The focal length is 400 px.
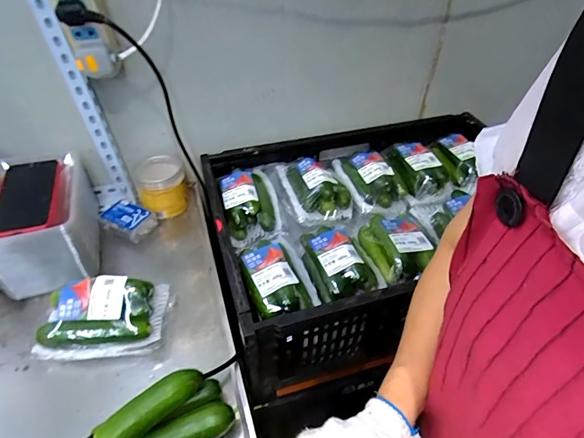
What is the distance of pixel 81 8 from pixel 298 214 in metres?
0.42

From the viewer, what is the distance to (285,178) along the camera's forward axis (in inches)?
29.93

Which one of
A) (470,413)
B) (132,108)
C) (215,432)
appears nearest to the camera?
(470,413)

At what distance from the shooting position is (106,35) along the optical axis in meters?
0.56

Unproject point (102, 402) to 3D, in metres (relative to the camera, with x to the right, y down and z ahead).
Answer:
(-0.237, 0.229, 0.499)

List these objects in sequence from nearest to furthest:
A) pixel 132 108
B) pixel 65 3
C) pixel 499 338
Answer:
pixel 499 338 < pixel 65 3 < pixel 132 108

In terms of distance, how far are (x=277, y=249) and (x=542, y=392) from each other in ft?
1.40

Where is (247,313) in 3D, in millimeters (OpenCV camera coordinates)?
(-57, 120, 506)

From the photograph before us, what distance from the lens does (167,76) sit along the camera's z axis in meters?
0.65

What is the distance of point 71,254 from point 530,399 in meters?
0.57

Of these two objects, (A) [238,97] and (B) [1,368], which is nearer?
(B) [1,368]

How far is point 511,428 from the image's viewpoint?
0.22m

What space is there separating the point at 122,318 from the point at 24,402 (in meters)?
0.15

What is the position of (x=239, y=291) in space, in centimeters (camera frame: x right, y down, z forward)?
(-7.0, 9.8, 53.6)

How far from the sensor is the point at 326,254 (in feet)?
1.96

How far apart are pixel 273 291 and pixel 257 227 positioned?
174mm

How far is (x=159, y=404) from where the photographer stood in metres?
0.43

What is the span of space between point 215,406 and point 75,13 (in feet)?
1.67

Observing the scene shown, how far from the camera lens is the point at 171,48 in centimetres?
60.7

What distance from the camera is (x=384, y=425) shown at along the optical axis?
0.33 metres

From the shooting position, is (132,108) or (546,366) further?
(132,108)

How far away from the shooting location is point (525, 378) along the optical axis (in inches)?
8.36

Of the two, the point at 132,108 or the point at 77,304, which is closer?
the point at 77,304
